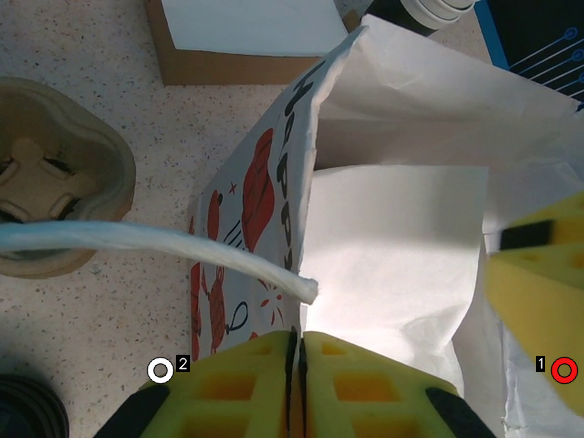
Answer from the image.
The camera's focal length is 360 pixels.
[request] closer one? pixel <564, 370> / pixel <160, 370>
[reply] pixel <564, 370>
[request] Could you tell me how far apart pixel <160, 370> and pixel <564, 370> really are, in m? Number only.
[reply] 0.281
